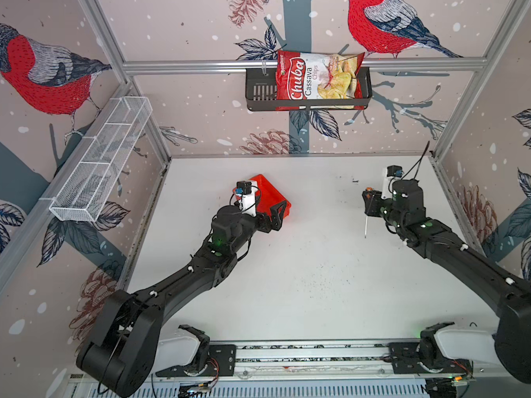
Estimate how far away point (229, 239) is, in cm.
64.9
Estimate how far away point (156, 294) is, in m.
0.475
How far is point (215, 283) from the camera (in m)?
0.607
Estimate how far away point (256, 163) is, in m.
1.266
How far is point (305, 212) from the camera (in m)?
1.032
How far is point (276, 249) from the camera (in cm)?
95.8
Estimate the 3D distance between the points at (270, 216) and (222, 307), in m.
0.328
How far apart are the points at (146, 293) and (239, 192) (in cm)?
30.5
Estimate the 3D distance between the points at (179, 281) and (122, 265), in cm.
57.8
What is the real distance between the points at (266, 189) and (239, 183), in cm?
38.9
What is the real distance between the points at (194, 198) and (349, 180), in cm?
61.5
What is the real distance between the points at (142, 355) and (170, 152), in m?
0.975
